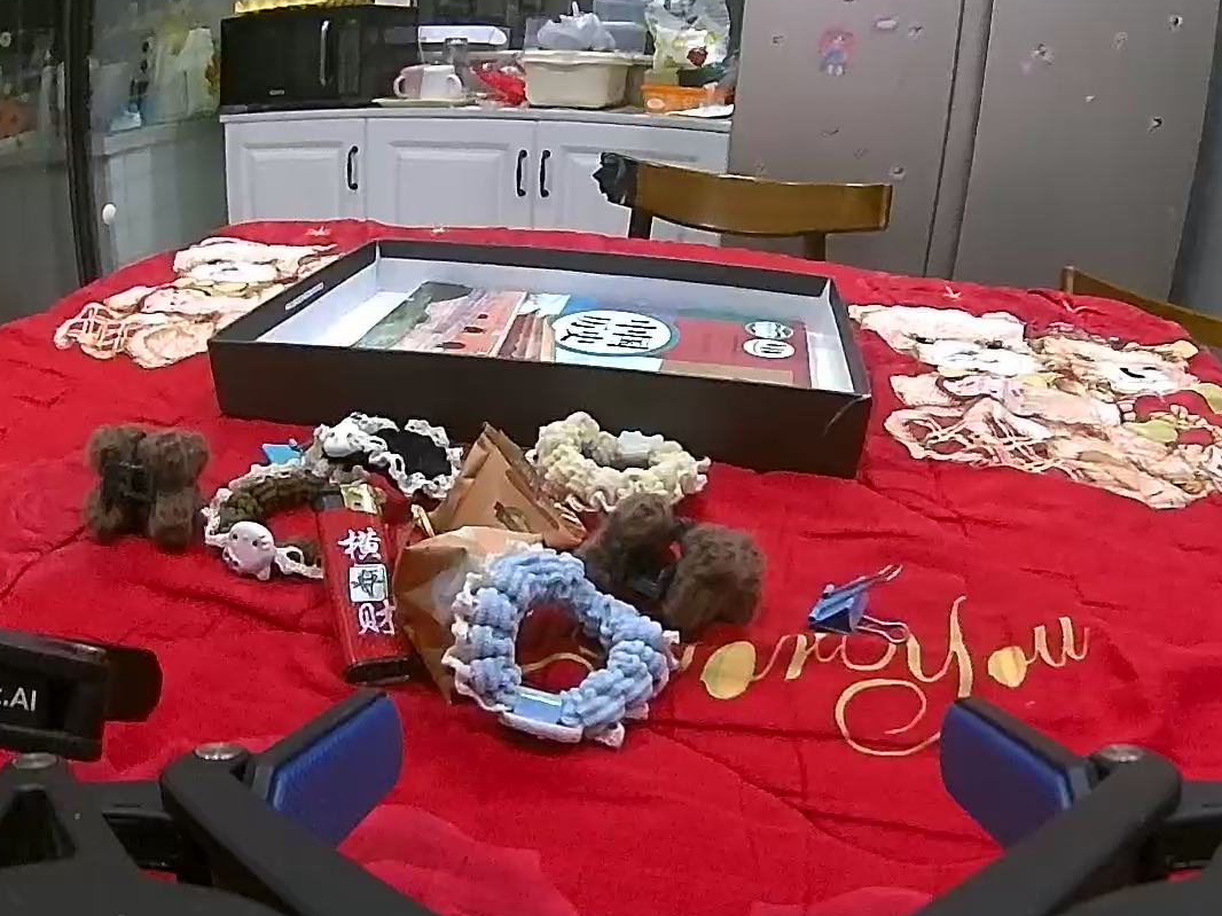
Consider two statements: the red lighter is to the right of the cream scrunchie @ 588,466, and the red lighter is to the left of the cream scrunchie @ 588,466. Which statement fails, the second claim or the first claim?
The first claim

Is a left pan the correct fix for the red lighter being off-centre?
Yes

